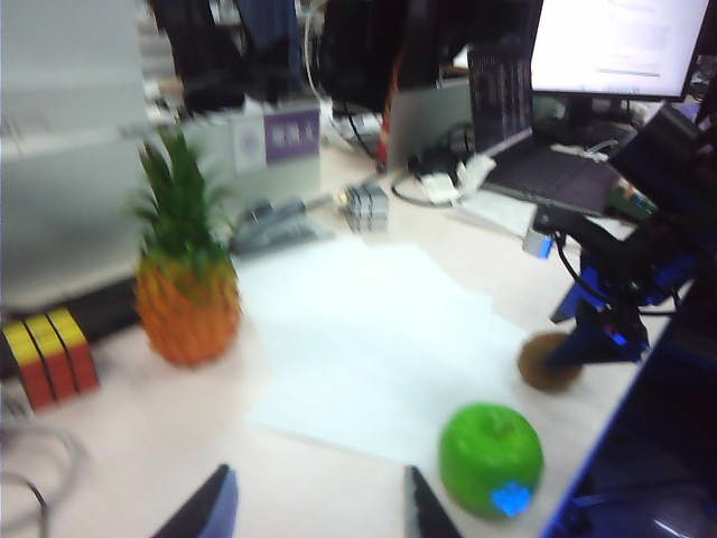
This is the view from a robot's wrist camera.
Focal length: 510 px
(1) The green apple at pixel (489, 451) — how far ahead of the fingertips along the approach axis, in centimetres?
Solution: 19.4 cm.
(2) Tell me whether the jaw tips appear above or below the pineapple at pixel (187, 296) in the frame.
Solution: Below.
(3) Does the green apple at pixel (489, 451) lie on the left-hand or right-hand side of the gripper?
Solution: Right.
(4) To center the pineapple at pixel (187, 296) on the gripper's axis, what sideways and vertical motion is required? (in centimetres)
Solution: 16.4 cm left, 17.5 cm down.
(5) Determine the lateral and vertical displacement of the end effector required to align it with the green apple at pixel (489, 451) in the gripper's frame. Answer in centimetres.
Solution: 9.4 cm right, 21.2 cm down.
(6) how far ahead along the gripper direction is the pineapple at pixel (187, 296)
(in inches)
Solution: 13.5 in.
